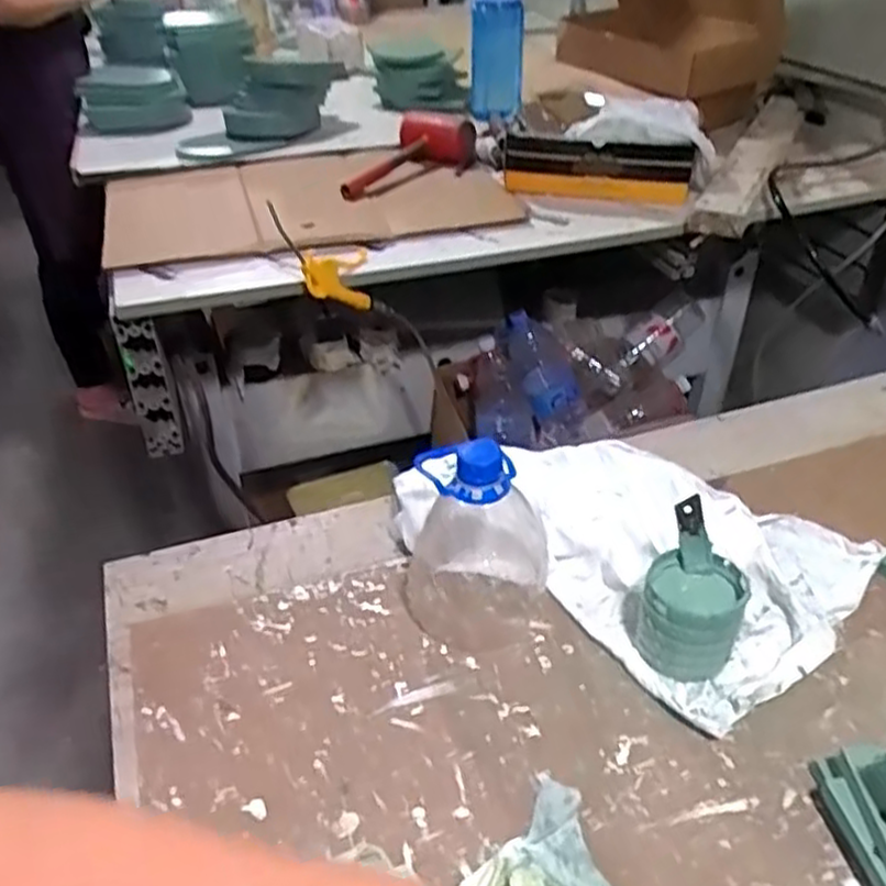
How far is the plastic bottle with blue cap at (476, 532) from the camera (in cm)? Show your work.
Opposite edges: (487, 438), (471, 653)
True size parallel to the image plane ≈ 15.1 cm
Size in the image = √((487 − 471)² + (653 − 438)²) = 216 px
Focal length ≈ 800 px
Distance = focal length × true size / size in the image = 800 × 15.1 / 216 = 55.9 cm
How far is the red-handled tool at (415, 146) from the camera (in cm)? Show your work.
Opposite edges: (340, 186), (475, 148)
True size parallel to the image plane ≈ 24.2 cm
Size in the image = √((475 − 340)² + (186 − 148)²) = 140 px
Distance = focal length × true size / size in the image = 800 × 24.2 / 140 = 138.3 cm
